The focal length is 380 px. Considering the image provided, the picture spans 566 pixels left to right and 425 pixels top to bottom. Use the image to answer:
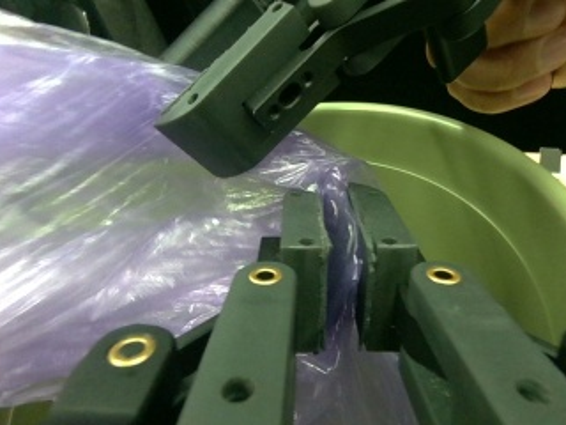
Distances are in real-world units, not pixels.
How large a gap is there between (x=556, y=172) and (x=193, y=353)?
466mm

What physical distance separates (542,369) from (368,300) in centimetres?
3.4

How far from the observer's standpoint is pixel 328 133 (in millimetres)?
208

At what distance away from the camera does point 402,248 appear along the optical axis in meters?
0.075

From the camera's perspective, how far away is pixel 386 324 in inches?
3.09

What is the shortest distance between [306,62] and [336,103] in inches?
4.88

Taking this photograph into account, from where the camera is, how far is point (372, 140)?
19.7cm

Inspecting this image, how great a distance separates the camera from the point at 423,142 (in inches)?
7.08

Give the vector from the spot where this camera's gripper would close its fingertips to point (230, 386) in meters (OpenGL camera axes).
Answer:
(-0.022, -0.015, 0.064)

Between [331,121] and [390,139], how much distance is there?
3.3 centimetres

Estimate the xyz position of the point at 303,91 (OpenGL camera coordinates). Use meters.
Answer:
(0.004, 0.026, -0.082)

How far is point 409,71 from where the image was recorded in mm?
1066

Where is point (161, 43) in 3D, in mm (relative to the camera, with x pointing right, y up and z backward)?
(-432, 605, -1385)

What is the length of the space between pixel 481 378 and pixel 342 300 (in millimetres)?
43

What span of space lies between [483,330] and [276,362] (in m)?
0.030

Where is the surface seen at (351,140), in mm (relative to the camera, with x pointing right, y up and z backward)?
(36, 38, -203)

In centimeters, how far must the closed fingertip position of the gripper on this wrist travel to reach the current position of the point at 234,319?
5.9

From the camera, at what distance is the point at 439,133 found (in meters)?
0.172

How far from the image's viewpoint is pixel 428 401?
0.182ft

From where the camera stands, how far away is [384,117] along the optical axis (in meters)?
0.188
